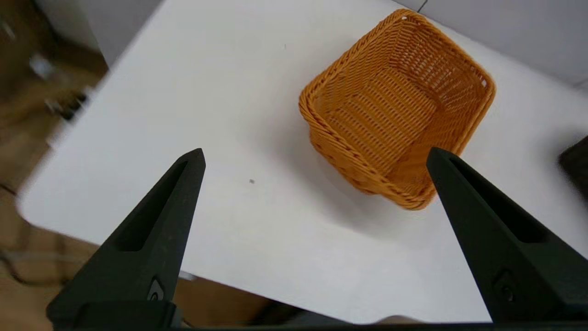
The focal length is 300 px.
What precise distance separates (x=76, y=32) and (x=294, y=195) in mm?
1071

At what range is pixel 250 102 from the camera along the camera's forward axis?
41.4cm

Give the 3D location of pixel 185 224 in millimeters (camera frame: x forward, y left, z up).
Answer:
(97, 37, -18)

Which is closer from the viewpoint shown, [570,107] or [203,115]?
[203,115]

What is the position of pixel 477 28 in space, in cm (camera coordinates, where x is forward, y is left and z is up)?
(59.6, -36.4, 28.5)

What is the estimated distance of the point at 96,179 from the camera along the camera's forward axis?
1.067 feet

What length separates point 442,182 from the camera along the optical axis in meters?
0.11

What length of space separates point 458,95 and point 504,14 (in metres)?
0.23

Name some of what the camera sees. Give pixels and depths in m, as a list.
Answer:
- orange basket (395,105): 0.484 m

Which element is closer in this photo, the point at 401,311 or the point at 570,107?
the point at 401,311

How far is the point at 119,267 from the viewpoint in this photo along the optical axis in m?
0.07

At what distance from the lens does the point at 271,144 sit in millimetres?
401

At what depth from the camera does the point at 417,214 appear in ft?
1.42

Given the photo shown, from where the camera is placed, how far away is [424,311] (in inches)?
15.04

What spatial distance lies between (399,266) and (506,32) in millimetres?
534

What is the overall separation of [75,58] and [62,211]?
1.06 m

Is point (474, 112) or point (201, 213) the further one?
point (474, 112)

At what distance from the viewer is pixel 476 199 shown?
0.09 m
